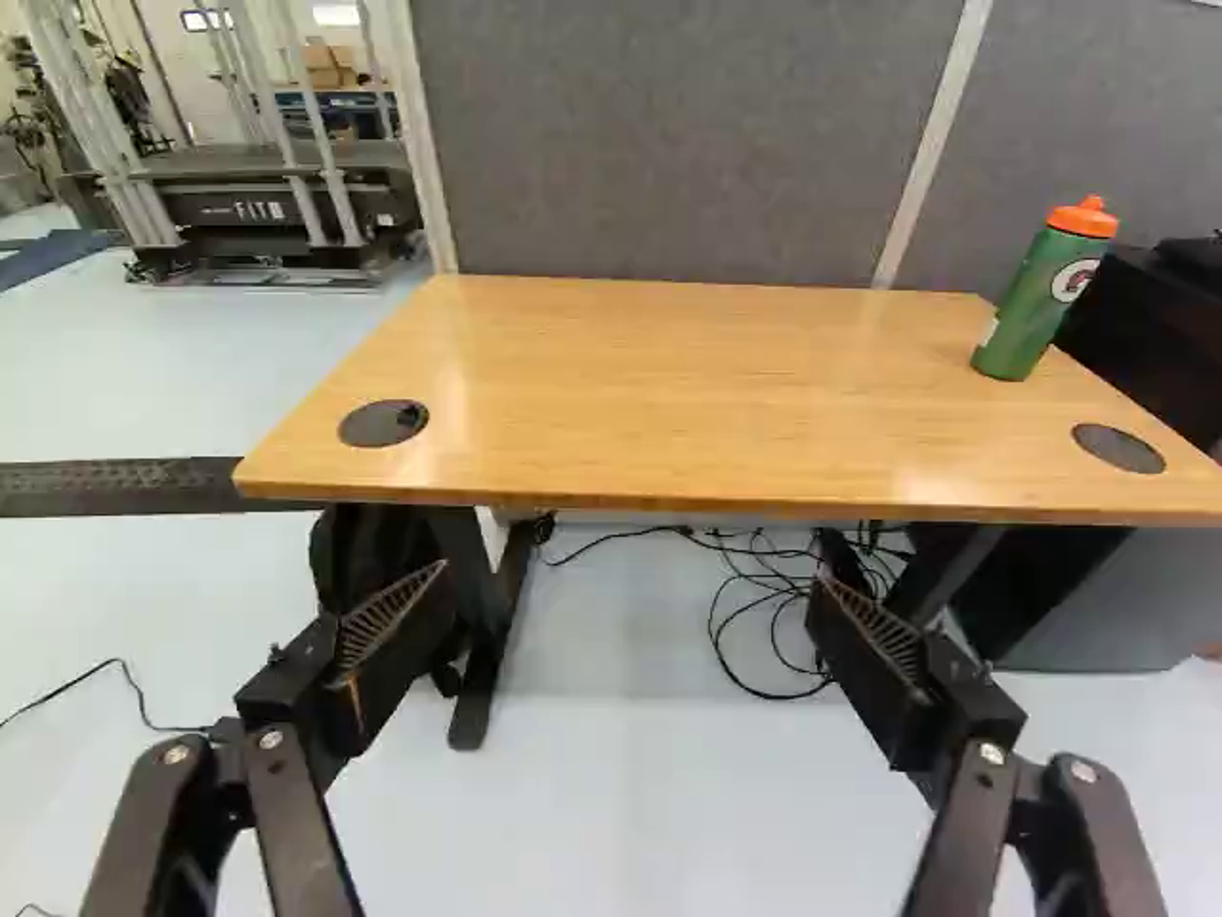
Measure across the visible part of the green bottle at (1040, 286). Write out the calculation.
Real size ~ 7.2 cm
Edge pixels: (1016, 273), (1072, 303)
Size in pixels = sqrt((1072 - 1016)**2 + (303 - 273)**2) = 64 px
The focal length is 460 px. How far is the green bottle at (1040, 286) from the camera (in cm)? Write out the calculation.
Depth = focal length * real size / size in pixels = 460 * 7.2 / 64 = 51.8 cm
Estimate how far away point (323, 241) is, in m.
2.44
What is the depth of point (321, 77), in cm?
413.6
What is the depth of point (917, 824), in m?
0.78
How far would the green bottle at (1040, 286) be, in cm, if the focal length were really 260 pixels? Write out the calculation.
Depth = focal length * real size / size in pixels = 260 * 7.2 / 64 = 29.2 cm
